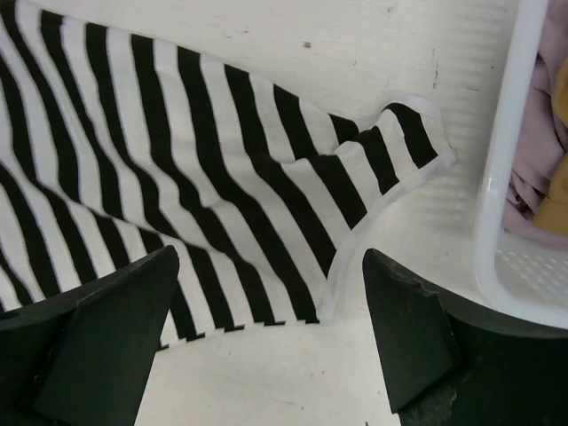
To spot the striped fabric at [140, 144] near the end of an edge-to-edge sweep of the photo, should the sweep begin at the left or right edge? right
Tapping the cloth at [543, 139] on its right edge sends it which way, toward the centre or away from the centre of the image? toward the centre
